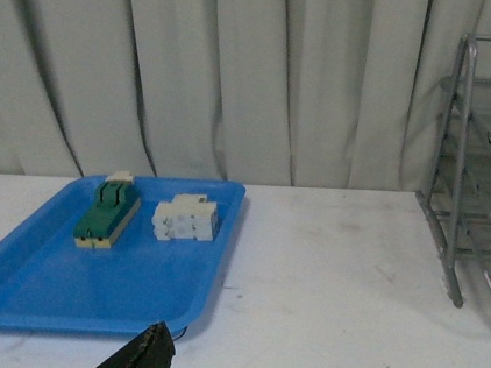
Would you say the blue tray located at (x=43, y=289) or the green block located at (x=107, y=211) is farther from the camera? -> The green block
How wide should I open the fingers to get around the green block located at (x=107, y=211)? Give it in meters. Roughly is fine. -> 0.06 m
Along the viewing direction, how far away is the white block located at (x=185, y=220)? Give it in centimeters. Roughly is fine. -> 59 cm
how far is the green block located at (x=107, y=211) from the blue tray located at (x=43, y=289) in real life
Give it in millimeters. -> 132 mm
